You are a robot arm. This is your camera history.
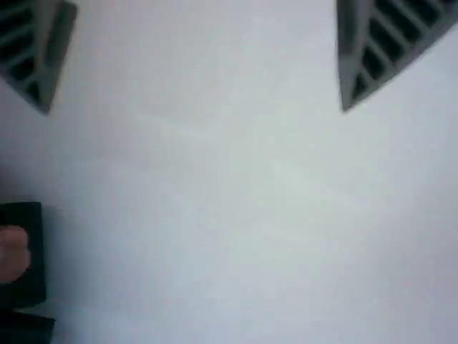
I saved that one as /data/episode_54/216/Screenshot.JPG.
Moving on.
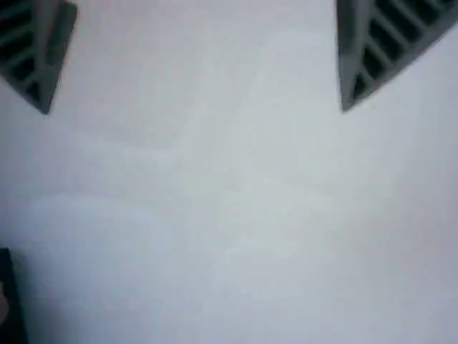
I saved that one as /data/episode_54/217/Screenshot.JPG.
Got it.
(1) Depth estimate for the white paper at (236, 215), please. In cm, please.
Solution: 23.8
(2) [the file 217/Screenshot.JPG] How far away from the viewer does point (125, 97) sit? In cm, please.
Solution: 24.8
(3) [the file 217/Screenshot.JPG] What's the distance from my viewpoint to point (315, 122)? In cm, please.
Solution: 24.8
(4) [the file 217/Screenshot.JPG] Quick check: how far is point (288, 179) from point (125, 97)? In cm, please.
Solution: 13.9
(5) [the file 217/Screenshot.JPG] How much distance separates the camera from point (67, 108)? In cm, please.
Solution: 24.5
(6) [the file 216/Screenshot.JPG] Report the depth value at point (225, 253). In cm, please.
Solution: 23.2
